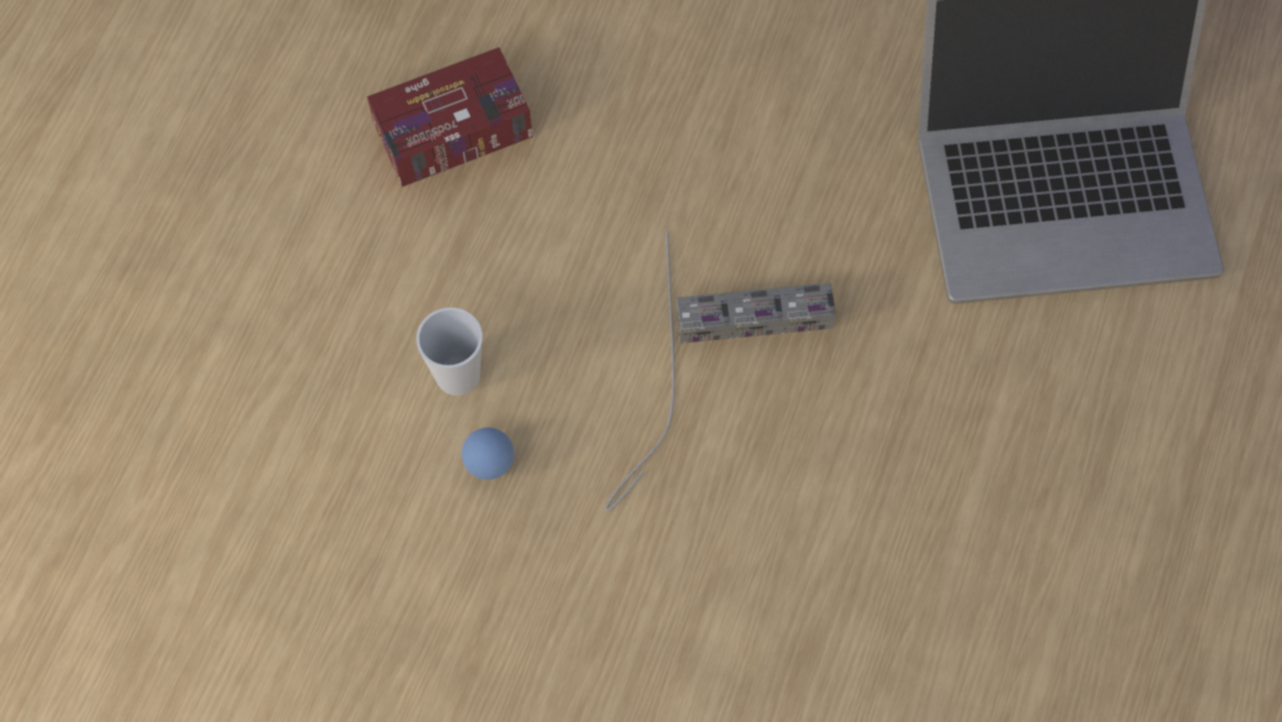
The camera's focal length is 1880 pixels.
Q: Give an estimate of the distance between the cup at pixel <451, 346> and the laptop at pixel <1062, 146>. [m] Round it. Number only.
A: 0.7
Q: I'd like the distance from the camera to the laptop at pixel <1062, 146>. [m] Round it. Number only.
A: 2.2
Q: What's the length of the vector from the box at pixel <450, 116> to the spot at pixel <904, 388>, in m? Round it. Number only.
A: 0.6
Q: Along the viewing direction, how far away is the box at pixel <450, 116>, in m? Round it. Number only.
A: 2.2
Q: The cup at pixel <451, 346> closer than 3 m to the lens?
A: yes
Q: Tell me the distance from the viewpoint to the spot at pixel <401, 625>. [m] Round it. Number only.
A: 2.0
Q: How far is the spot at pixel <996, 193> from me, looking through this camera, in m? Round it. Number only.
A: 2.2
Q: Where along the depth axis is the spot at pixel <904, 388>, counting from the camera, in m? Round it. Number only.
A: 2.1
